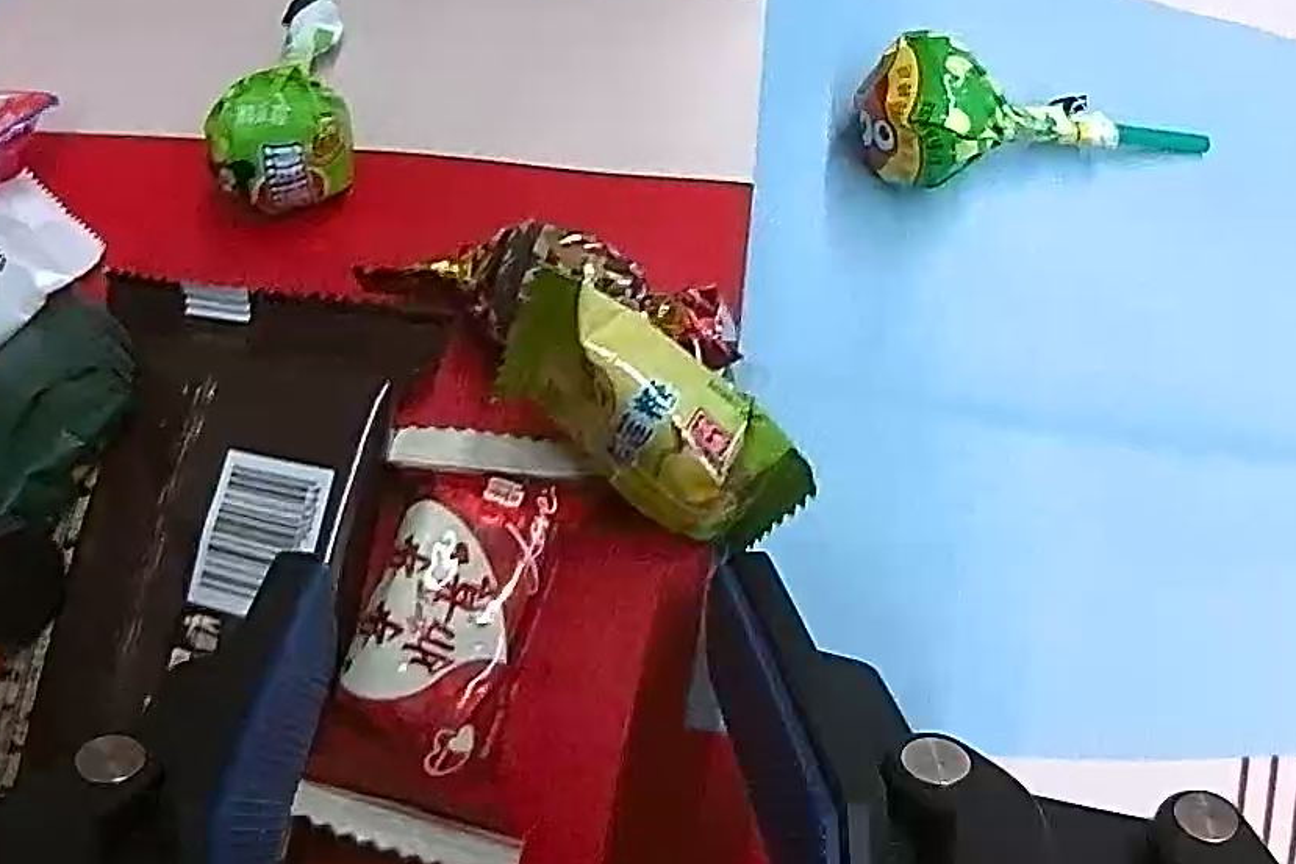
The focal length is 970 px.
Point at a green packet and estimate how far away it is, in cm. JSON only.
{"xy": [676, 436], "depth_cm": 11.5}
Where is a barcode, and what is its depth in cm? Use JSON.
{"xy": [268, 506], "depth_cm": 12.9}
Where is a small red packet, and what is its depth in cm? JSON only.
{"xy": [407, 774], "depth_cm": 11.1}
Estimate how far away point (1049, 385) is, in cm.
13.7
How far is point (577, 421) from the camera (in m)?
0.126
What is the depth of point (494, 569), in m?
0.118
